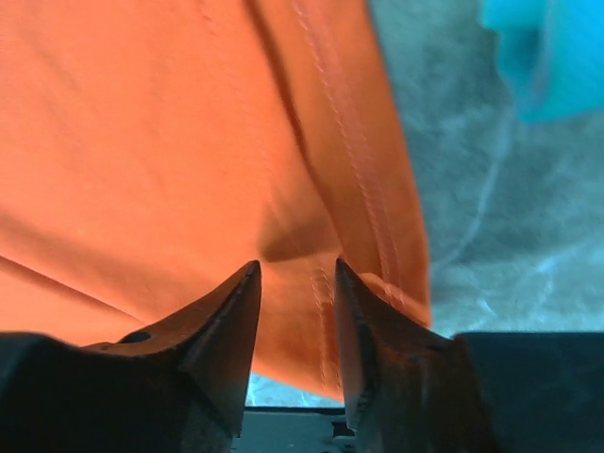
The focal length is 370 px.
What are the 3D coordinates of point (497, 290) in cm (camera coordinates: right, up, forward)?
(7.4, -2.6, 14.5)

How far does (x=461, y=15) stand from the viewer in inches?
3.48

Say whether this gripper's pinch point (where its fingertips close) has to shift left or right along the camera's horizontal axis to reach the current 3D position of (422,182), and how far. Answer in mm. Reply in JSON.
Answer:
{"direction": "right", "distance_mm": 42}

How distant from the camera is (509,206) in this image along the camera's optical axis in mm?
119

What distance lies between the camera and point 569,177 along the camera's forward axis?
4.30 inches

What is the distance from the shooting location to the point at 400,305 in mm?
153

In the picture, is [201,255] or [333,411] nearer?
[201,255]

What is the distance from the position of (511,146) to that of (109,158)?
0.137 meters

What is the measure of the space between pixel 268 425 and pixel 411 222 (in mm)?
221

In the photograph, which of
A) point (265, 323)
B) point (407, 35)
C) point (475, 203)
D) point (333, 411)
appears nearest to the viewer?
point (407, 35)

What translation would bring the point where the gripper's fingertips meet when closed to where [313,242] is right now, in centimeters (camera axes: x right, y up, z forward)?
(0.7, 1.2, -0.7)

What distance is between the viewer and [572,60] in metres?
0.063

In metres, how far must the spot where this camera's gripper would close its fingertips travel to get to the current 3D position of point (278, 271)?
0.012

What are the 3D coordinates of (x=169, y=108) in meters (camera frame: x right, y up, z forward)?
(-0.045, 0.038, 0.120)

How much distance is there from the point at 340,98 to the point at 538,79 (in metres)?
0.051

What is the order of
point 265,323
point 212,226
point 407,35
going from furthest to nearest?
point 265,323 > point 212,226 > point 407,35

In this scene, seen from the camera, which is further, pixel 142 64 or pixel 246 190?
pixel 246 190

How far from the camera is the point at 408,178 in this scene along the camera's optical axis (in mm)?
119

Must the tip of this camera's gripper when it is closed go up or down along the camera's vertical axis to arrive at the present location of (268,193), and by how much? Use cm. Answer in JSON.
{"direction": "up", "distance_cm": 2.9}

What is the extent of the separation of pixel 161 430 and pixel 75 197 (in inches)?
4.99

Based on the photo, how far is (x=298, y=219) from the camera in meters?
0.137

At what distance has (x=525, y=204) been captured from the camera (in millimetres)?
118

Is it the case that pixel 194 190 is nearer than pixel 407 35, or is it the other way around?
pixel 407 35

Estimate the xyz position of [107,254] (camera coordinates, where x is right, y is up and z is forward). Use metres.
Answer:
(-0.094, -0.014, 0.172)

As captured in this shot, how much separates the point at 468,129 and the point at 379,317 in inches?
2.36

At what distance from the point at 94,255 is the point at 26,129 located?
0.062m

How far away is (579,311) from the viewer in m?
0.143
